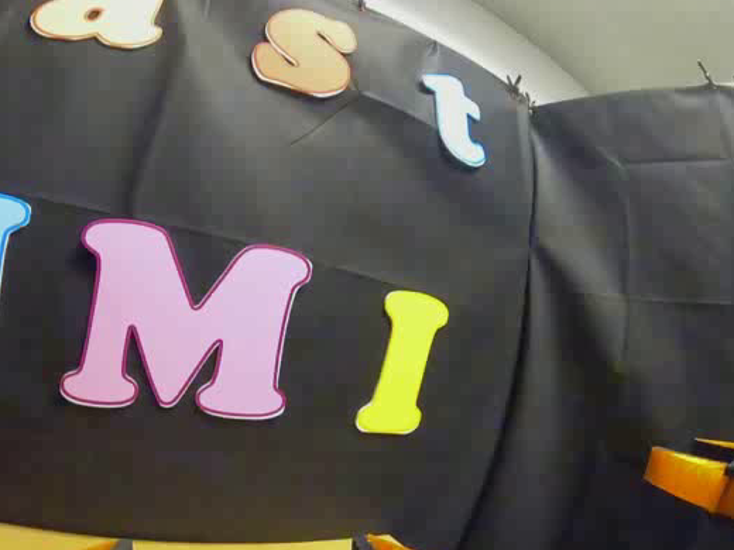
camera distance the spot at pixel (x=266, y=343) minus the spot at pixel (x=126, y=380):
0.122 meters.
farther one between the spot at pixel (x=107, y=202) and the spot at pixel (x=314, y=528):
The spot at pixel (x=314, y=528).
estimated 3D distance, the spot at pixel (x=45, y=339) to the spot at pixel (x=107, y=202):
0.268 meters.
the spot at pixel (x=45, y=339) range from camera:
0.550 meters.
